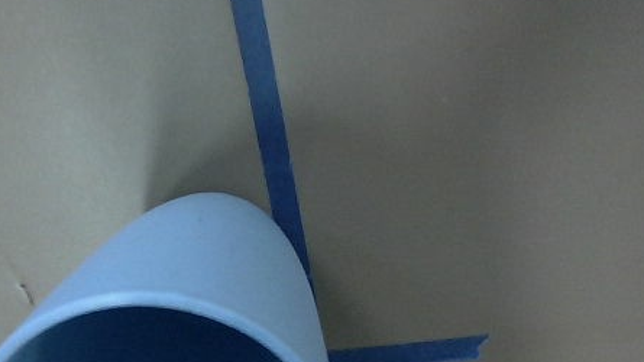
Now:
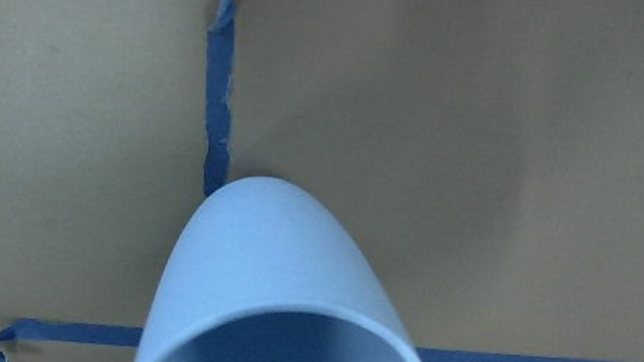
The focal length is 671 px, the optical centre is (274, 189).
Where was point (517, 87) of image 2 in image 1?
out of view
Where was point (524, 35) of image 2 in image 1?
out of view
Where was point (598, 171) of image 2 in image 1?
out of view
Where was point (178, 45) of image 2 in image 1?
out of view
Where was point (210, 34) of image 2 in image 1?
out of view
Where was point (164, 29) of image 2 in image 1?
out of view
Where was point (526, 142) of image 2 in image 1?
out of view
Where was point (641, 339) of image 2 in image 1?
out of view
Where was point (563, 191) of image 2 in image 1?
out of view
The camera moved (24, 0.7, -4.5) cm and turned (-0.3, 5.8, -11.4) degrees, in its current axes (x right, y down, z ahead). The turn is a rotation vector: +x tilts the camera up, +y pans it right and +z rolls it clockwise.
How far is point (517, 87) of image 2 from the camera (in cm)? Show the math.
Same point in image 1: out of view, so can't triangulate
Depth by eye ≈ 24.5 cm
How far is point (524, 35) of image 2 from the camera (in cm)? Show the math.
Same point in image 1: out of view, so can't triangulate
Depth by eye ≈ 23.9 cm
